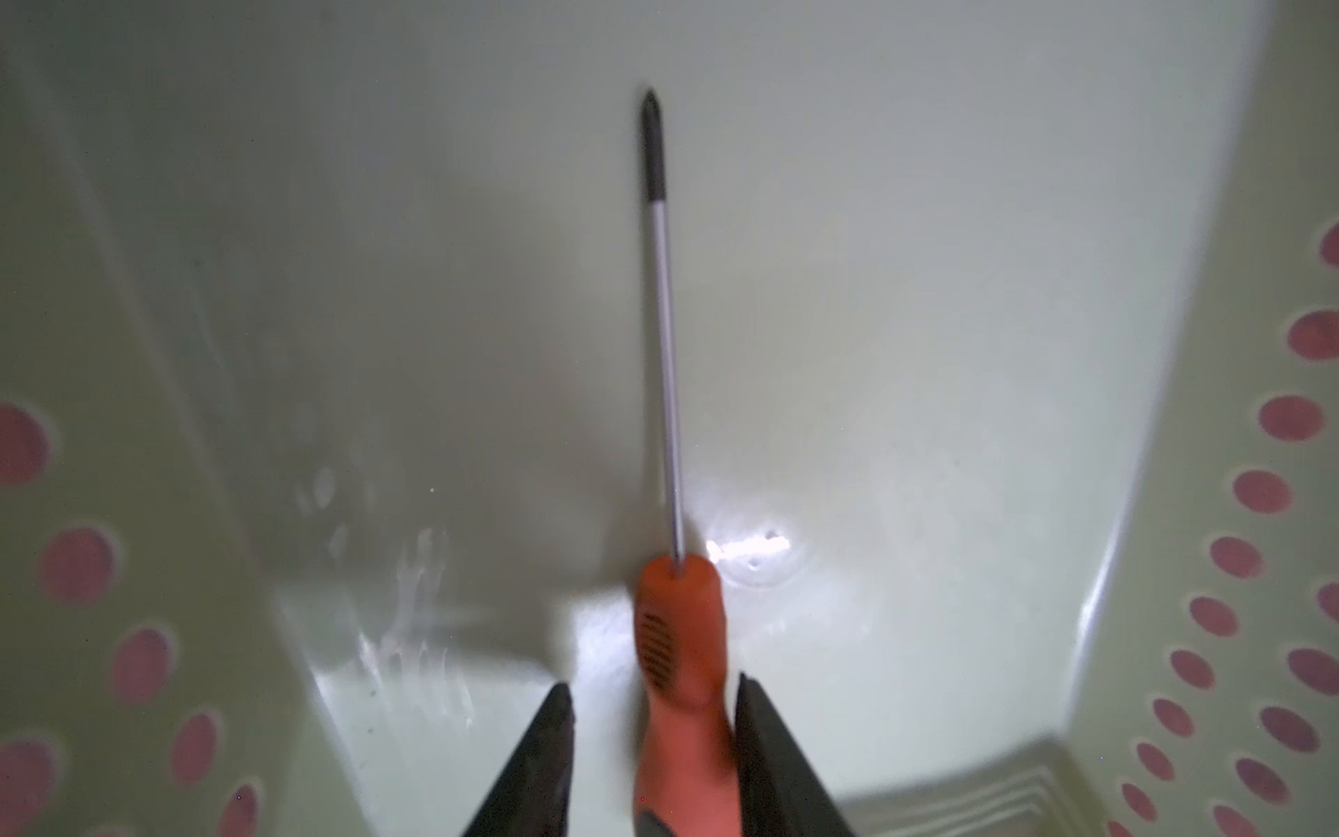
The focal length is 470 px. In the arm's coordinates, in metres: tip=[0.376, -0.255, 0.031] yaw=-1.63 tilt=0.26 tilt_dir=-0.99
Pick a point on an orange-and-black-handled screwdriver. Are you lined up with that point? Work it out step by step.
Orange-and-black-handled screwdriver: pixel (677, 652)
Spot straight below the gripper: (663, 688)
Gap right in the image ≈ 0.002 m
Gap up in the image ≈ 0.015 m
Image right, in the arm's axes = (cos(yaw), sin(yaw)) = (cos(-1.63), sin(-1.63)) = (-0.059, -0.998)
Image up, in the arm's axes = (-sin(yaw), cos(yaw)) = (0.998, -0.059)
Move = gap right × image right + gap up × image up = 0.002 × (-0.059, -0.998) + 0.015 × (0.998, -0.059) = (0.015, -0.003) m
New position = tip + move = (0.376, -0.255) + (0.015, -0.003) = (0.391, -0.258) m
Distance to move = √(0.015² + (-0.003)²) = 0.015 m
Lined up (within 0.02 m)? 0.015 < 0.02, so yes
